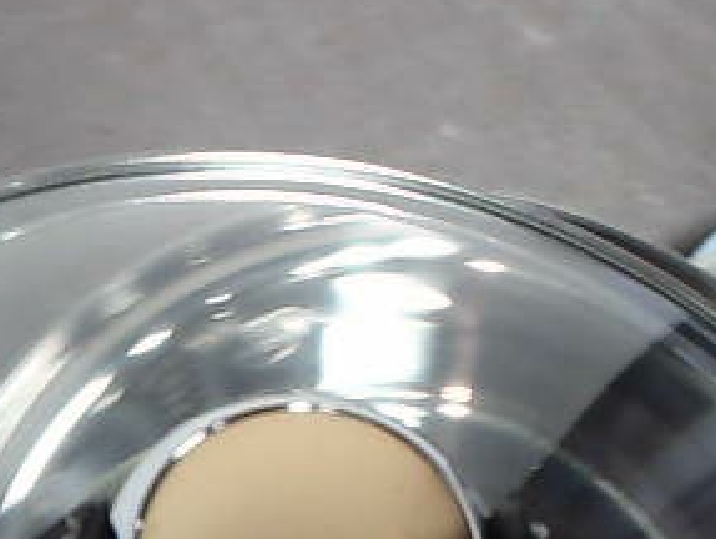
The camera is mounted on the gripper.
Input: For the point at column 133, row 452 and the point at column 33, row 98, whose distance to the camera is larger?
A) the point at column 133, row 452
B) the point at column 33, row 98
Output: B
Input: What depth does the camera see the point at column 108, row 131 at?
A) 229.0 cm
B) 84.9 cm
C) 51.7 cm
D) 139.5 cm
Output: C
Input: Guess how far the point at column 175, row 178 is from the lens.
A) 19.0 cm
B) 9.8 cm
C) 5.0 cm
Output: A
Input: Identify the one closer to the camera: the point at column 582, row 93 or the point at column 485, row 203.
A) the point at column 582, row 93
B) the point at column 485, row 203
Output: B
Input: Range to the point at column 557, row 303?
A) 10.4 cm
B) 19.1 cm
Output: B
